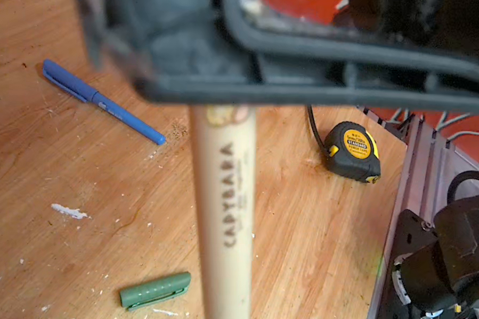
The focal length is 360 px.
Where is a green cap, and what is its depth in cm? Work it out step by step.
Location: (170, 287)
Edges: (121, 301), (190, 282)
Span in pixels = sqrt((190 - 121)^2 + (301 - 282)^2) = 72 px
True span: about 5.6 cm
Depth = focal length * true span / span in pixels = 360 * 5.6 / 72 = 28.0 cm
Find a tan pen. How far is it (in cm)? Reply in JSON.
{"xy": [220, 222], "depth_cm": 6.3}
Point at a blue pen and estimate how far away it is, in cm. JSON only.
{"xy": [57, 74], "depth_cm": 36.0}
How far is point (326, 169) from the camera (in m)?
0.47
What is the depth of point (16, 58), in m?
0.36
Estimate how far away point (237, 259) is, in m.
0.07
